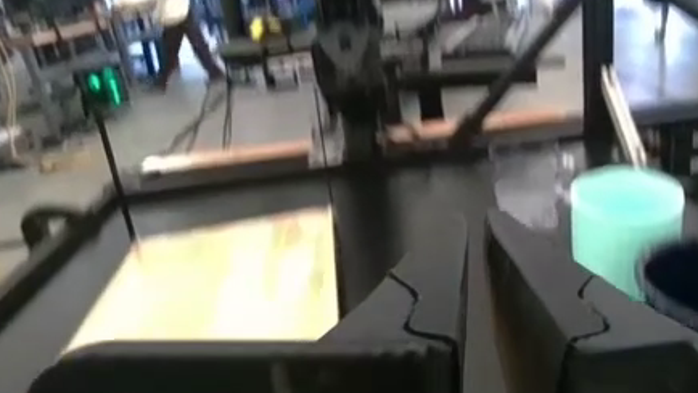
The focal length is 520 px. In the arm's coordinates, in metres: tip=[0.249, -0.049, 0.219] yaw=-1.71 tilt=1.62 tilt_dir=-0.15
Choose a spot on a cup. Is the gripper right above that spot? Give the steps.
Cup: pixel (624, 197)
Going straight down, the gripper lands: below the picture
Error right in the picture: about 0.147 m
Error up in the picture: about 0.312 m
Picture right, in the arm's axes = (cos(yaw), sin(yaw)) = (cos(-1.71), sin(-1.71)) = (-0.139, -0.990)
Picture up, in the arm's axes = (-sin(yaw), cos(yaw)) = (0.990, -0.139)
Move = error right * picture right + error up * picture up = 0.147 * (-0.139, -0.990) + 0.312 * (0.990, -0.139) = (0.288, -0.189) m
Goal = tip + move = (0.249, -0.049) + (0.288, -0.189) = (0.537, -0.238) m
Length of the move = sqrt(0.288^2 + (-0.189)^2) = 0.344 m
Lined up (within 0.02 m)? 0.344 >= 0.02, so no
